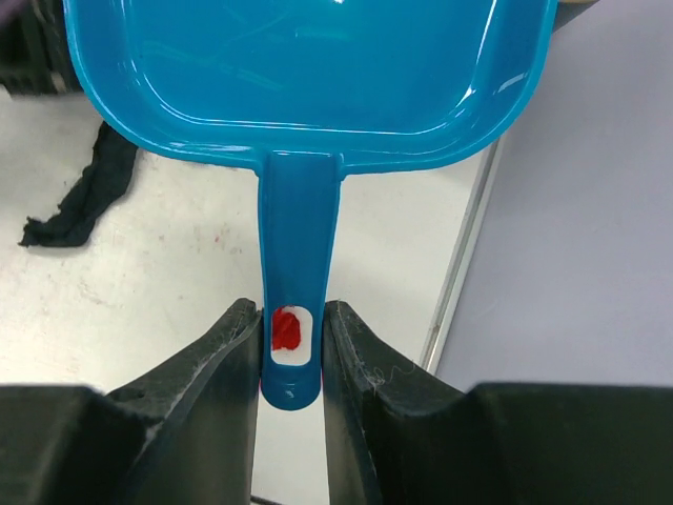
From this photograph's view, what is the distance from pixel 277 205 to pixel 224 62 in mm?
42

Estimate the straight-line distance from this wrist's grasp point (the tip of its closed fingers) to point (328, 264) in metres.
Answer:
0.033

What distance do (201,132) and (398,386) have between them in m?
0.082

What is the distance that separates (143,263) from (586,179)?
1.500 feet

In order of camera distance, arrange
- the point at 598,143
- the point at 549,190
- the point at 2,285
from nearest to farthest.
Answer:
the point at 2,285
the point at 598,143
the point at 549,190

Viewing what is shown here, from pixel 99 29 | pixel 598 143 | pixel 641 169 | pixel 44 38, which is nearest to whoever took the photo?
pixel 99 29

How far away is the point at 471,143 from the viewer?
115 millimetres

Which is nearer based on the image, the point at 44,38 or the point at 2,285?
the point at 44,38

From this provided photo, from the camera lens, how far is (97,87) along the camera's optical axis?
105mm

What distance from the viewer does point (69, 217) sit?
1.295ft

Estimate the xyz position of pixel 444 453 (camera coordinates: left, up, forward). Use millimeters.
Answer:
(-9, -18, 41)

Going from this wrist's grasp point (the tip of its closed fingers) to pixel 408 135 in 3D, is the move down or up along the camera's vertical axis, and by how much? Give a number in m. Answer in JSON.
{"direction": "up", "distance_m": 0.050}

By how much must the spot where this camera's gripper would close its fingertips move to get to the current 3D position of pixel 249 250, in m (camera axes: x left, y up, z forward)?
(0.074, 0.020, 0.314)

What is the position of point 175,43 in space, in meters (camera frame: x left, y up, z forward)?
(0.043, 0.055, 0.117)

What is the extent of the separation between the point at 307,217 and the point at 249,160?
0.020 metres

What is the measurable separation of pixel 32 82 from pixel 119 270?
17.8 centimetres

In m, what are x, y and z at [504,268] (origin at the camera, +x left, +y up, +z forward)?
(-0.195, -0.019, 0.551)

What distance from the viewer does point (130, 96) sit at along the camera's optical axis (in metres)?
0.115

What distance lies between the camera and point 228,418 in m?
0.082

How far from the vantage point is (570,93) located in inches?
22.60

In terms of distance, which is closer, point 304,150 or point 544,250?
point 304,150

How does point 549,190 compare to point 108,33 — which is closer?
point 108,33

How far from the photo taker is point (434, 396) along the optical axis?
0.073 m

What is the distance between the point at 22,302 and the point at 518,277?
0.501 meters

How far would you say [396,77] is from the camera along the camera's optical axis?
0.125 m

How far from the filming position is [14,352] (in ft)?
1.225

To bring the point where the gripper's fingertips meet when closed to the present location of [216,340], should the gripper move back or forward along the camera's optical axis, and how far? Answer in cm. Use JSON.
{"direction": "back", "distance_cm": 4.6}
